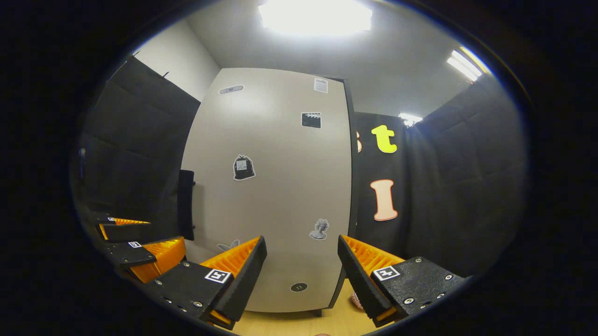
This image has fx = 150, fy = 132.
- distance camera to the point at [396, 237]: 70.4 cm
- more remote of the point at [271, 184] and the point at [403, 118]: the point at [403, 118]
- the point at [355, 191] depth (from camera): 29.3 cm
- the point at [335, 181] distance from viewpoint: 28.9 cm
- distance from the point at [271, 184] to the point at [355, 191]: 17.1 cm
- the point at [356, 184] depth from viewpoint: 29.6 cm
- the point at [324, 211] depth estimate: 27.4 cm
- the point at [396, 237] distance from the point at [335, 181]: 81.1 cm
